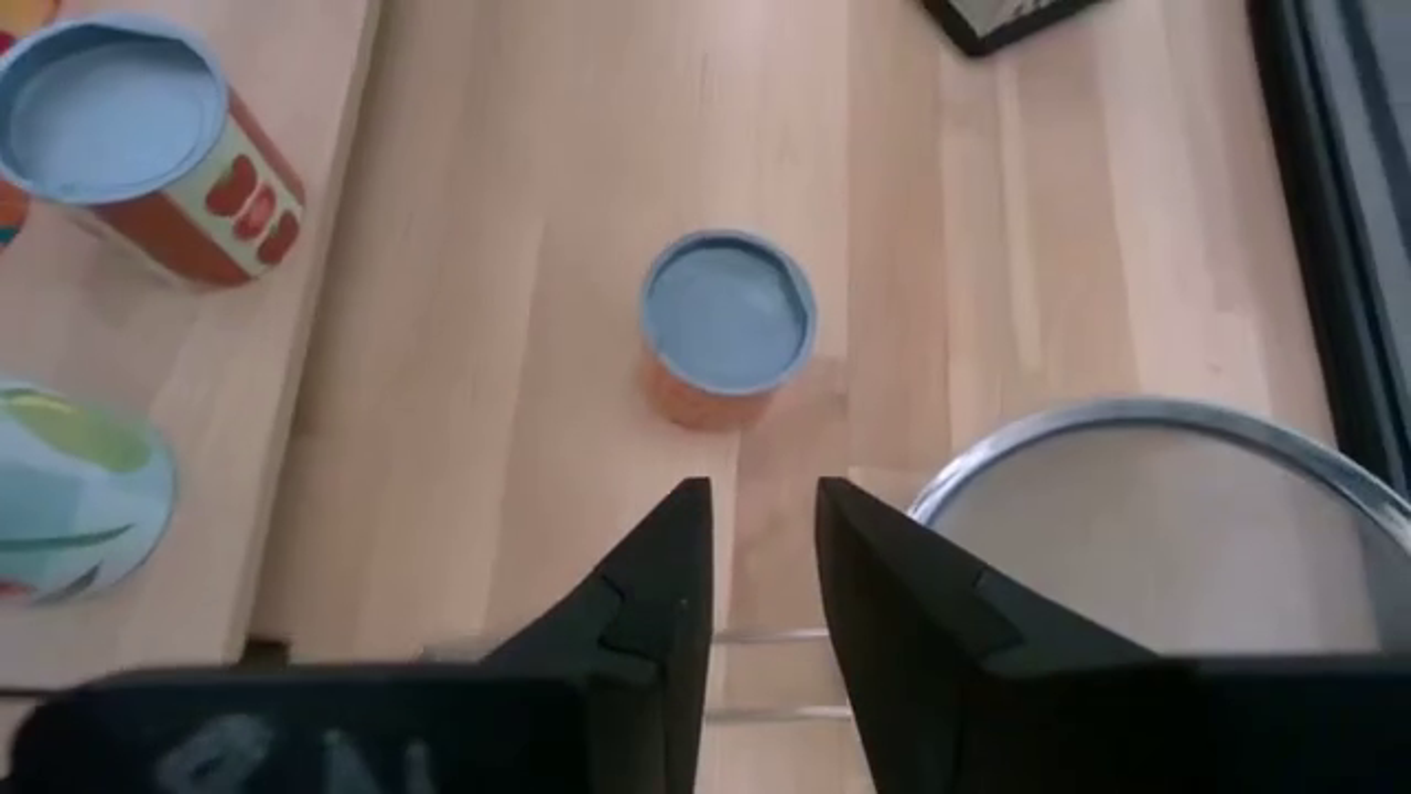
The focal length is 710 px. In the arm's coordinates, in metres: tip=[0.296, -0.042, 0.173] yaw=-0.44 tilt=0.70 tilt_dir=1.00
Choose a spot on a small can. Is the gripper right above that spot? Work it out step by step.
Small can: at (135, 142)
Spot straight below the gripper: (680, 592)
Gap right in the image ≈ -0.170 m
Gap up in the image ≈ 0.120 m
Image right, in the arm's axes = (cos(yaw), sin(yaw)) = (cos(-0.44), sin(-0.44)) = (0.905, -0.426)
Image up, in the arm's axes = (-sin(yaw), cos(yaw)) = (0.426, 0.905)
Move = gap right × image right + gap up × image up = -0.170 × (0.905, -0.426) + 0.120 × (0.426, 0.905) = (-0.103, 0.181) m
Goal = tip + move = (0.296, -0.042) + (-0.103, 0.181) = (0.193, 0.139) m
Length of the move = √((-0.103)² + 0.181²) = 0.208 m
Lined up (within 0.02 m)? 0.208 ≥ 0.02, so no
